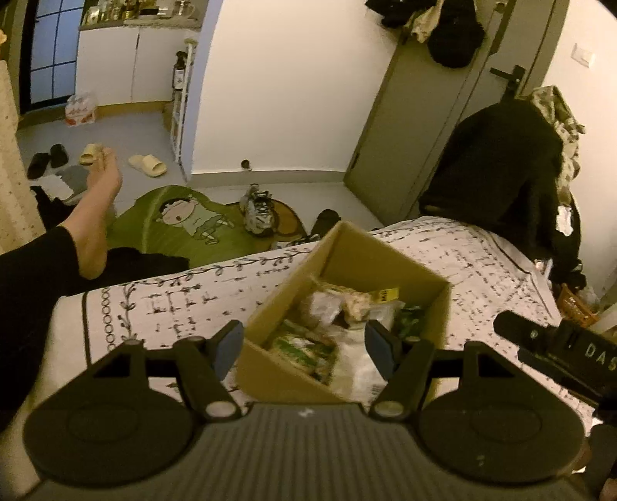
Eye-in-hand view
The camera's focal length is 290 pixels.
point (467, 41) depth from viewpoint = 31.7 in
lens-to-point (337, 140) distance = 58.1 in
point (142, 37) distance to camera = 53.8 in
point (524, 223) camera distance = 20.1 in
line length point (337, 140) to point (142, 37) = 65.5 in
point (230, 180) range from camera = 51.6 in
